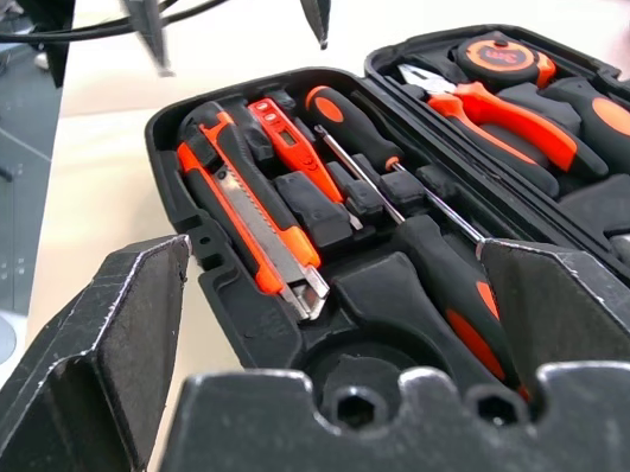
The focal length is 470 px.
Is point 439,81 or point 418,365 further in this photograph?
point 439,81

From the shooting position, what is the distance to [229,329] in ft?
0.58

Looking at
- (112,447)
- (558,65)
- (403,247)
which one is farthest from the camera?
(558,65)

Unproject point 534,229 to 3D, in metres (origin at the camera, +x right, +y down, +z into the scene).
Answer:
(0.098, -0.003, 0.211)

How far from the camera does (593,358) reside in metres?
0.07

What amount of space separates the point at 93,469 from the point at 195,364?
137 mm

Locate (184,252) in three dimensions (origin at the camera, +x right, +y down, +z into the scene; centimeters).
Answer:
(-3.0, 0.4, 10.9)

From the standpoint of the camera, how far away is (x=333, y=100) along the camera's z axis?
0.956ft

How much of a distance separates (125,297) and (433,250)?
0.16 metres

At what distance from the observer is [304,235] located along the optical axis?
0.21m

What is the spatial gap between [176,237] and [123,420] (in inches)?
1.85

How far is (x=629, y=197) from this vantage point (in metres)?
0.23

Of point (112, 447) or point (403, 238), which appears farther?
point (403, 238)

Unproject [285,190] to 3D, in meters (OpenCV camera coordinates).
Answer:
(-0.015, -0.024, 0.240)

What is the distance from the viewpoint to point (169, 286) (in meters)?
0.09

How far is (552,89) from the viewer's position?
297mm

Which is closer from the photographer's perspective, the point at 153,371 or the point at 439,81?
the point at 153,371

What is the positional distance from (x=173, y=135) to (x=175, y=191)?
63 millimetres

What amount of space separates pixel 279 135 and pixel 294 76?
61 millimetres

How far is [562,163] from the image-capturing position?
0.841ft

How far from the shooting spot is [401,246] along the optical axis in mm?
216

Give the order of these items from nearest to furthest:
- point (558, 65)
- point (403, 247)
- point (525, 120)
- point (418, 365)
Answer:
point (418, 365) → point (403, 247) → point (525, 120) → point (558, 65)

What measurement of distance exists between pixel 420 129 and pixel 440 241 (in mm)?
83
